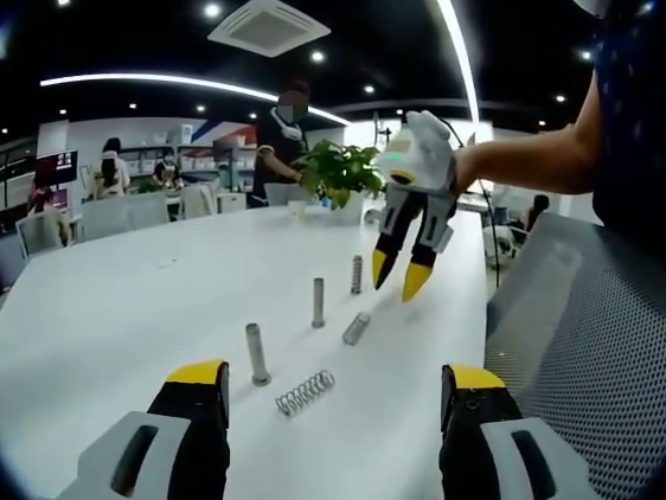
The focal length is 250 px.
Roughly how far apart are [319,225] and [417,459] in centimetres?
84.5

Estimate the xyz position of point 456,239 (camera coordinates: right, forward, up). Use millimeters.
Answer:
(411, 761, 34)

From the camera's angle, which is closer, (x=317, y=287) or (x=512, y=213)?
(x=317, y=287)

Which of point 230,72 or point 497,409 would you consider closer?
point 497,409

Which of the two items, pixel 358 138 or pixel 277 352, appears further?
pixel 358 138

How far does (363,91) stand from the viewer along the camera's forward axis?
156.65 inches

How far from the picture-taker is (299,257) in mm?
548

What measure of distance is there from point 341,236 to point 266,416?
634 millimetres

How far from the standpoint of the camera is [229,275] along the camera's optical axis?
0.429 m

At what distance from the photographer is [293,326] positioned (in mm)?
287

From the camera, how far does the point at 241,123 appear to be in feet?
14.991

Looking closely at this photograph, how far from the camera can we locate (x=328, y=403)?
175 mm

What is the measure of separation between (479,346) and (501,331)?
60 mm

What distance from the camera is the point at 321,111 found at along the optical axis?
4.824 meters

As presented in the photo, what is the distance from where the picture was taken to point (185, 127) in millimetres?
3757

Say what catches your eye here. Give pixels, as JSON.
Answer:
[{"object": "grey mesh chair", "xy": [584, 347]}]

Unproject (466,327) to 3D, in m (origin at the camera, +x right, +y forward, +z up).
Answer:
(0.170, 0.277, -0.100)

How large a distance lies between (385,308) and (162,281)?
15.22 inches
